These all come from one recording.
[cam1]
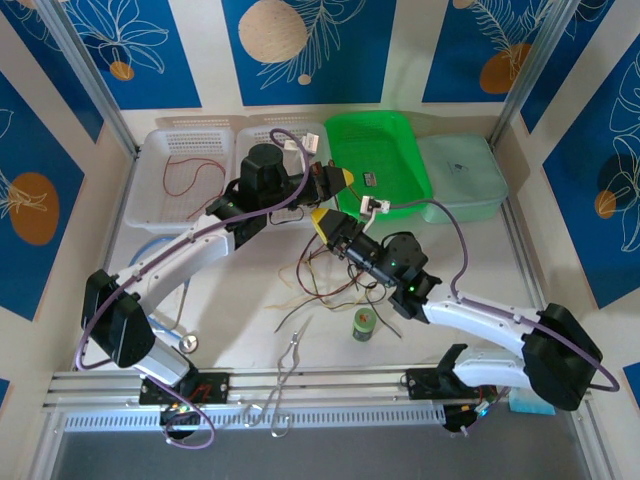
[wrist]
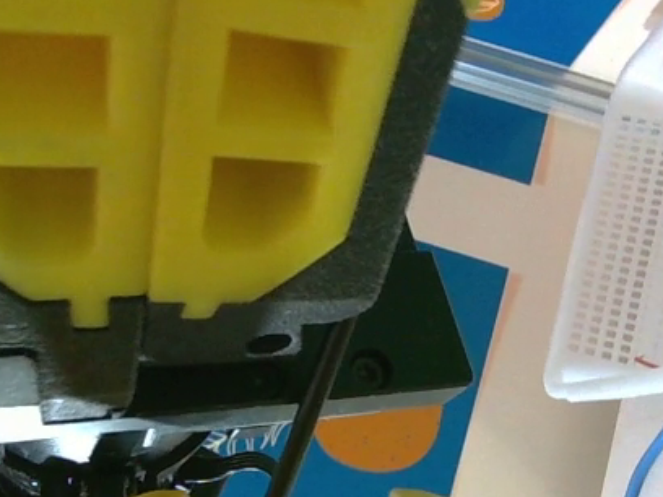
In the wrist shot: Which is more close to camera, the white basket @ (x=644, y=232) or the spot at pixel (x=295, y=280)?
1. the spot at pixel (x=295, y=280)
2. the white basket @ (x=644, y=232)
1.
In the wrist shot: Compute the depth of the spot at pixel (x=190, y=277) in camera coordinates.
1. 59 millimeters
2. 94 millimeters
1.
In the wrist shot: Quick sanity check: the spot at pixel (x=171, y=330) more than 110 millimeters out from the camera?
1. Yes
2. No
2.
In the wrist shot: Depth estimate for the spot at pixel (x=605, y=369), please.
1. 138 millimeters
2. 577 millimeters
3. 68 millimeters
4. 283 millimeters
2.
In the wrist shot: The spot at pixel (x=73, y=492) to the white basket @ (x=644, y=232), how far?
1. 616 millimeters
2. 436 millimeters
1.
